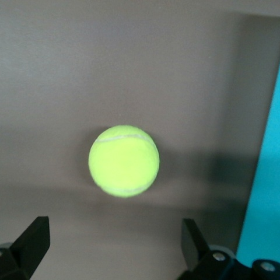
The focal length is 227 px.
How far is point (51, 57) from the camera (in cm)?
22.9
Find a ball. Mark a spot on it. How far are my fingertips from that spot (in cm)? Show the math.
Where the fingertips would meet: at (117, 223), depth ≈ 16.4 cm
Ball: at (124, 160), depth ≈ 19.9 cm
Forward = object depth - fingertip depth = 19.9 - 16.4 = 3.5 cm
Right of the fingertips ≈ 0.4 cm
Down from the fingertips ≈ -4.2 cm
Total distance = √(forward² + right² + down²) = √(3.5² + 0.4² + (-4.2)²) = 5.5 cm
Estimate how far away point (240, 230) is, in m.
0.265
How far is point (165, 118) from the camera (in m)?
0.243
